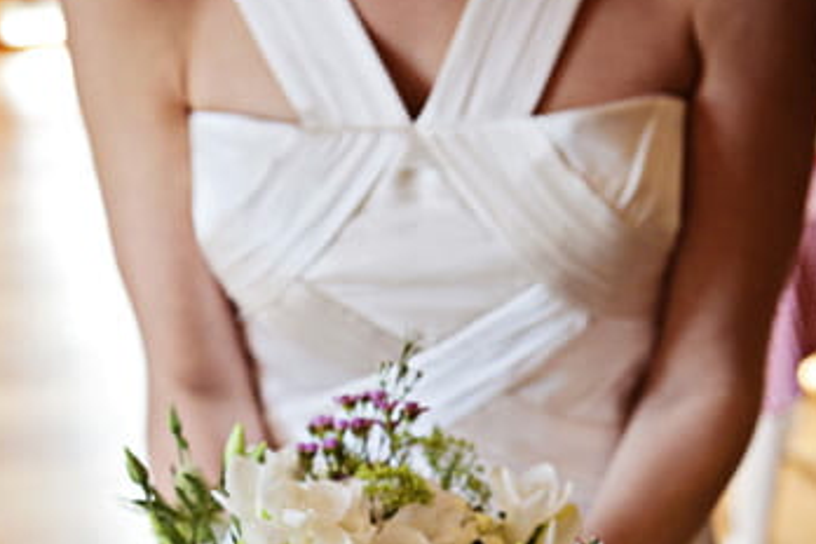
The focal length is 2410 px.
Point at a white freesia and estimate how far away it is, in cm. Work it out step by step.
Position in the image: (291, 505)
Endpoints: (226, 484), (366, 531)
Apparent size = √((366 − 226)² + (531 − 484)²) = 148 px
Actual size ≈ 6.4 cm
Depth = focal length × actual size / apparent size = 2410 × 6.4 / 148 = 104.2 cm
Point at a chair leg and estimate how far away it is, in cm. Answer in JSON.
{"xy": [753, 517], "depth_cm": 226.9}
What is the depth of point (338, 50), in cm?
122.0
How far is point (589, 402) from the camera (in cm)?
130.9
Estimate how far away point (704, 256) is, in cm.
125.1
